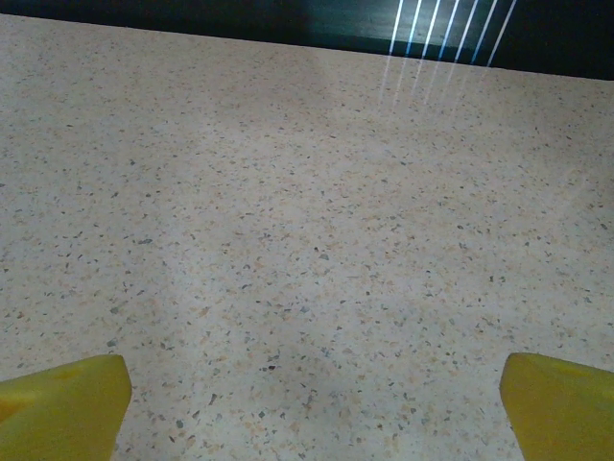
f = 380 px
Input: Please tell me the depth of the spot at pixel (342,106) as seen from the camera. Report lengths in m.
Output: 0.323 m.
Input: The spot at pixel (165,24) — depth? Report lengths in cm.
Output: 41.9 cm.
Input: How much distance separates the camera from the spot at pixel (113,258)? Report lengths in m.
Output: 0.202 m.
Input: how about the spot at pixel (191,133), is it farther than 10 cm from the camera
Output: Yes.
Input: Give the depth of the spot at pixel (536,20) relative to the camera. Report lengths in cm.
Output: 38.1 cm.
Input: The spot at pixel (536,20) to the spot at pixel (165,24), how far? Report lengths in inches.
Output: 15.6 in.
